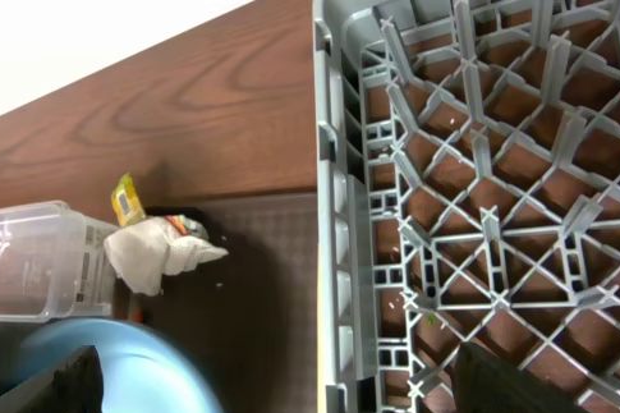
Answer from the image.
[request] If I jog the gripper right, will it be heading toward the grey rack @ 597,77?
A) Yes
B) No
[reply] A
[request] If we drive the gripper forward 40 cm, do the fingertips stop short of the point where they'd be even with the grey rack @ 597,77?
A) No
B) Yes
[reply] A
